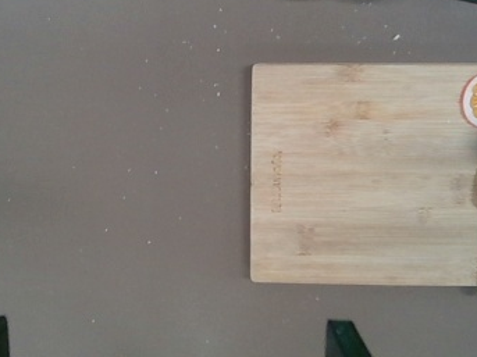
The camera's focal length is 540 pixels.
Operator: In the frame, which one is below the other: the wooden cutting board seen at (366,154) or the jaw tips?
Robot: the jaw tips
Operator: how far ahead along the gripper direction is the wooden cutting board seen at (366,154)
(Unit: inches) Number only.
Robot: 15
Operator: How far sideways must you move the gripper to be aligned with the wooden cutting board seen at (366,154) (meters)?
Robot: right by 0.17
